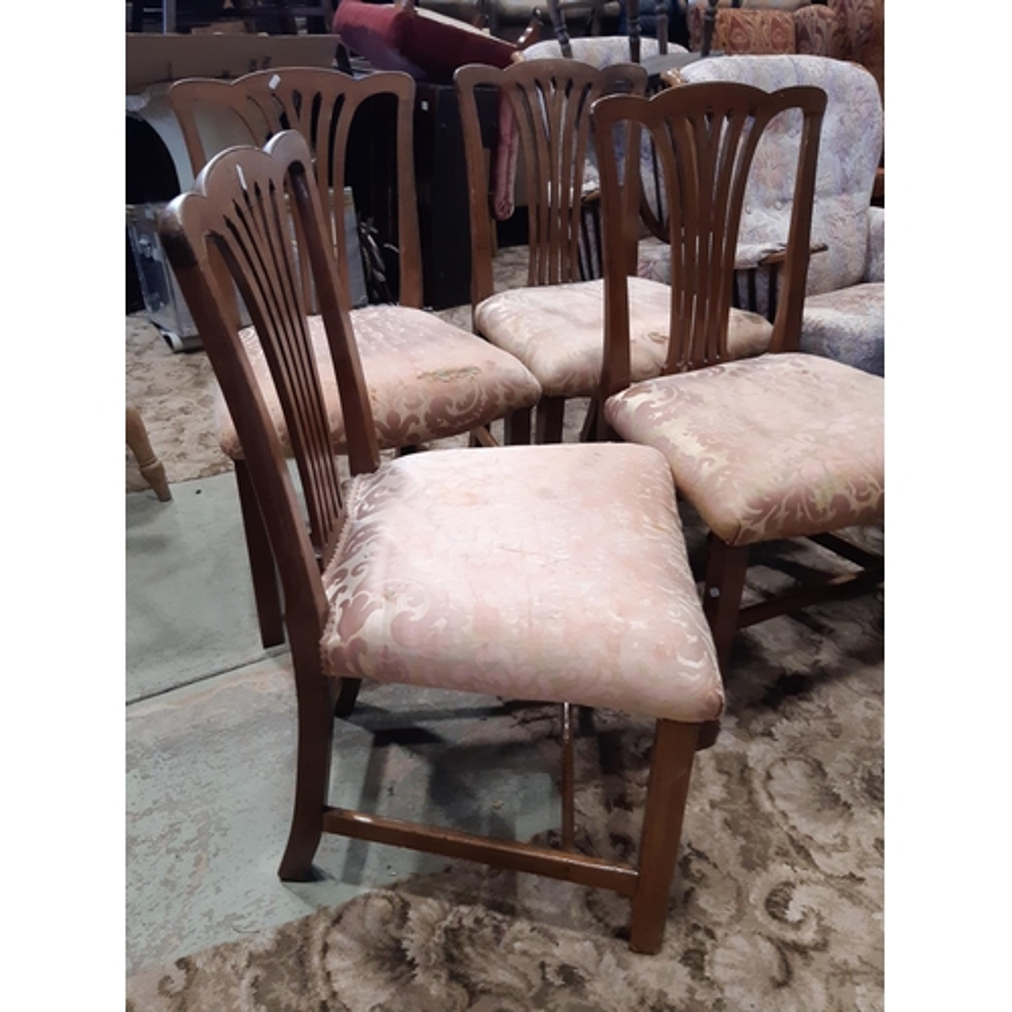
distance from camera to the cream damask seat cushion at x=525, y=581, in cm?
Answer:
It's about 131.5 cm away.
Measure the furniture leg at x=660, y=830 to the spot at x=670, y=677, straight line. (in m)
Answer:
roughly 0.222 m
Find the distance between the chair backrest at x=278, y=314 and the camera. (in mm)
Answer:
Depth: 1363 mm.
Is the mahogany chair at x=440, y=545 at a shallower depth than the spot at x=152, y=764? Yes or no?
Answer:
yes
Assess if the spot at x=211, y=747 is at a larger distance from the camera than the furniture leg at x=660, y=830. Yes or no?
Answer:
yes
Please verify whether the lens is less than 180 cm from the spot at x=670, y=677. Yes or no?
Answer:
yes
